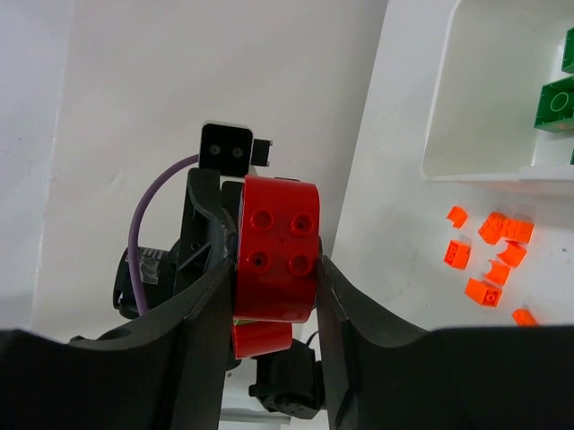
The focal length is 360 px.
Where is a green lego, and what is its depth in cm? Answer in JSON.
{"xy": [554, 116], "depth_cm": 24.2}
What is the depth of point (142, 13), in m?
0.636
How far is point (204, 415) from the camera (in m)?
0.088
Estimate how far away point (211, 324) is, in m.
0.095
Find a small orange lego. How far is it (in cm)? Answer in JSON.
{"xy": [513, 255], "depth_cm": 28.1}
